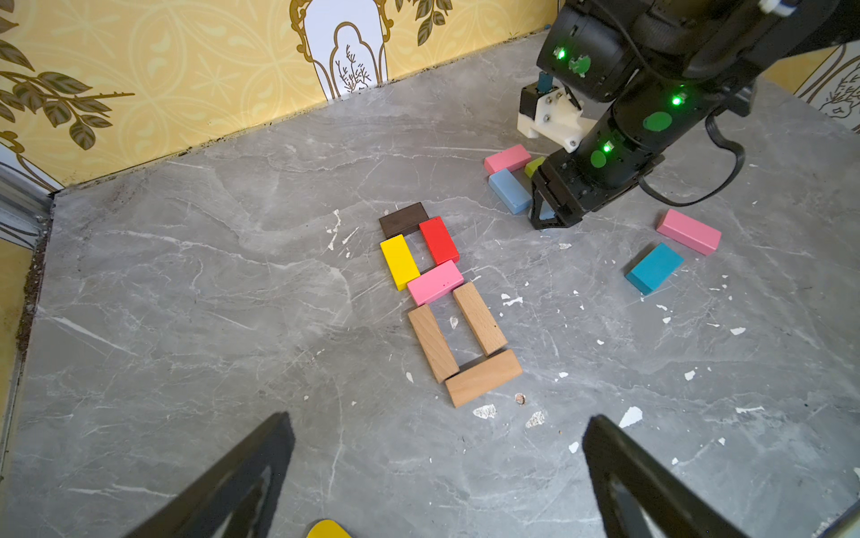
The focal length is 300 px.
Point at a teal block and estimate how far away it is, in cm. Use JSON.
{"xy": [661, 262], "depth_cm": 34.0}
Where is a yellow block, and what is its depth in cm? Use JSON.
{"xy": [395, 249], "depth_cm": 36.4}
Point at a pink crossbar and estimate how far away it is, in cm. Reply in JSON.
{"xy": [515, 158], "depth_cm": 42.3}
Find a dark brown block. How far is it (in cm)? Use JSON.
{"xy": [398, 223], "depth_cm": 38.3}
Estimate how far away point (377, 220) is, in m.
0.403
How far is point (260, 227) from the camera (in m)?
0.406
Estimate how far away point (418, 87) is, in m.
0.533
